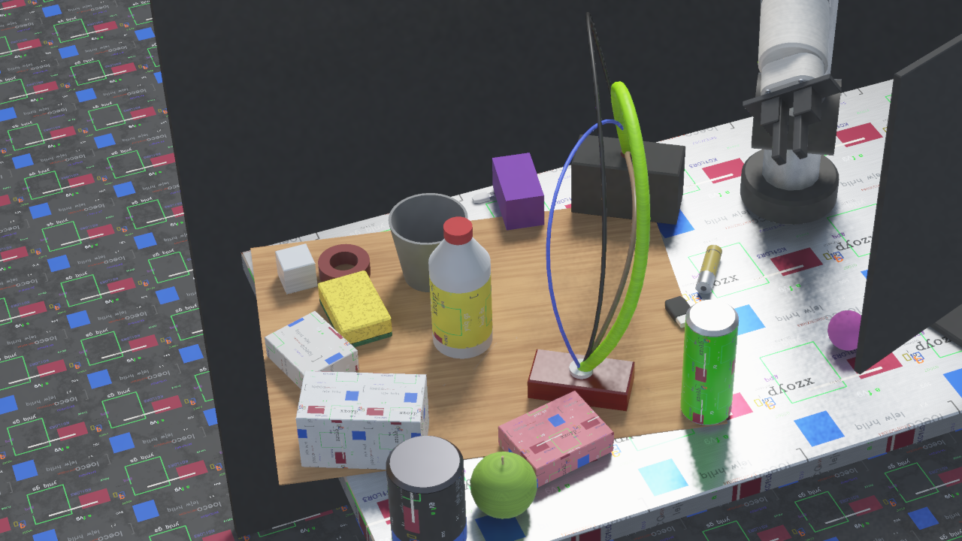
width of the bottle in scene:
0.06 m
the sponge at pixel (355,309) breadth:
0.06 m
